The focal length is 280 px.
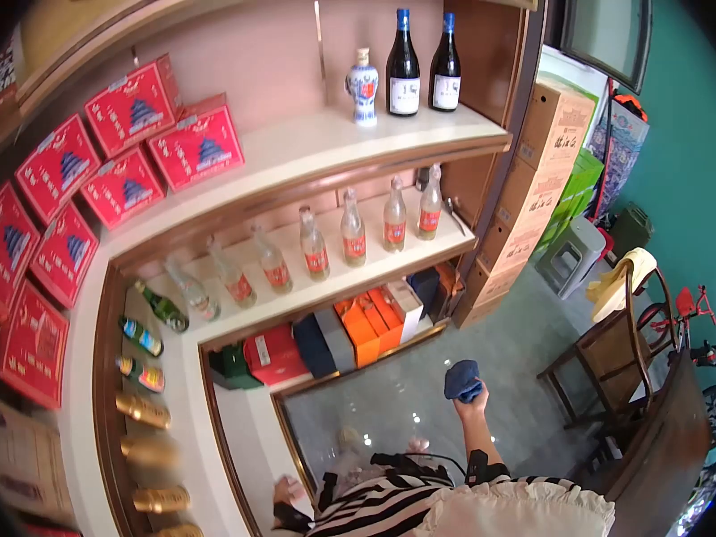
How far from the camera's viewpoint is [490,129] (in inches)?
23.40

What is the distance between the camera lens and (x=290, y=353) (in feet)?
3.326

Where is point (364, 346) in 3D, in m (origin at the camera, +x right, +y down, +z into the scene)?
(0.025, 0.292, 1.009)

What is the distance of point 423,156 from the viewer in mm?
558

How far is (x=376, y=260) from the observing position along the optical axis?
856 millimetres

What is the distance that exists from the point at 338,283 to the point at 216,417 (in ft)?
1.750

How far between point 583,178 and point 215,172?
196.1cm

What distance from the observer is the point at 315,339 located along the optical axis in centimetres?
106.6

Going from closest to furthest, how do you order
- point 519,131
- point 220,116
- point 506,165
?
1. point 220,116
2. point 519,131
3. point 506,165

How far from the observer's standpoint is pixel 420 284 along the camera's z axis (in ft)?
3.384

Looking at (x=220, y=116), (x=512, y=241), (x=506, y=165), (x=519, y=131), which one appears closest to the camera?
(x=220, y=116)

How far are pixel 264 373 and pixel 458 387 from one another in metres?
0.793

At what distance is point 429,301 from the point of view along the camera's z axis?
3.602 feet

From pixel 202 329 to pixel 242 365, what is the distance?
1.002 feet

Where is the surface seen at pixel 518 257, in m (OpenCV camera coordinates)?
(0.696, -0.049, 1.049)

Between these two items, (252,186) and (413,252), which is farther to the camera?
(413,252)

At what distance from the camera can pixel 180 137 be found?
0.408 m

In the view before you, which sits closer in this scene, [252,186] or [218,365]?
[252,186]

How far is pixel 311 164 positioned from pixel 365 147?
0.469 feet

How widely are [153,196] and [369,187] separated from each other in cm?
76.7

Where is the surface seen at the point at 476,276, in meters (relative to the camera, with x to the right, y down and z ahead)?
(0.535, 0.036, 1.160)

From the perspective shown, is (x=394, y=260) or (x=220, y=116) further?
(x=394, y=260)

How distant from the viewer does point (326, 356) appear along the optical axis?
110.6cm
